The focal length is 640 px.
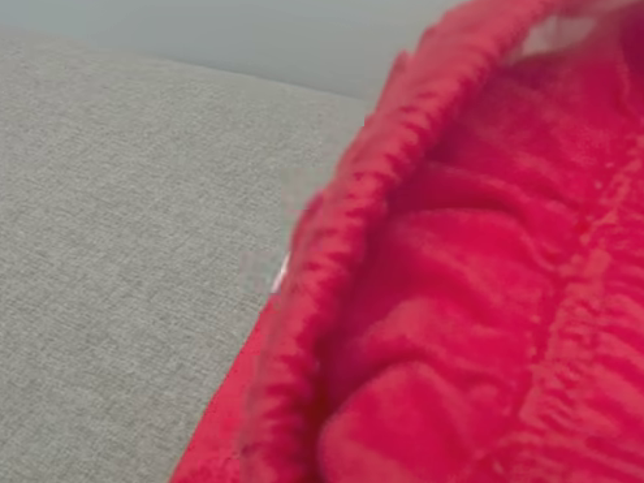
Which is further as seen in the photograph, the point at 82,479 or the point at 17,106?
the point at 17,106

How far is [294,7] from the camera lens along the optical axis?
0.569m

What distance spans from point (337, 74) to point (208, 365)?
17.04 inches

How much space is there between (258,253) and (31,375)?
3.44 inches

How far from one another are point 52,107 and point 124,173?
82 millimetres

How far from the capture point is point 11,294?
256 millimetres

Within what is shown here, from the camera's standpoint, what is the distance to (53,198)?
11.57 inches

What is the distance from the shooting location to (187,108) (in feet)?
1.107

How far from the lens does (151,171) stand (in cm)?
30.0

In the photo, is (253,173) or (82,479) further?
(253,173)

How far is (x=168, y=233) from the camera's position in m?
0.268

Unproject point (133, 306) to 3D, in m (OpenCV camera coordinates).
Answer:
(-0.068, 0.024, 0.243)

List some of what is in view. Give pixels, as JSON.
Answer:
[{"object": "garment", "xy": [510, 354]}]

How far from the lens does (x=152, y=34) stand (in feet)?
2.271

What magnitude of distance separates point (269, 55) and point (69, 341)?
17.55 inches

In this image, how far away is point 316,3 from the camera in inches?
21.76

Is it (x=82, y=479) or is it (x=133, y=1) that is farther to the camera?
(x=133, y=1)

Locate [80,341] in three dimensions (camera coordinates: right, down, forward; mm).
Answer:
(-84, 35, 235)
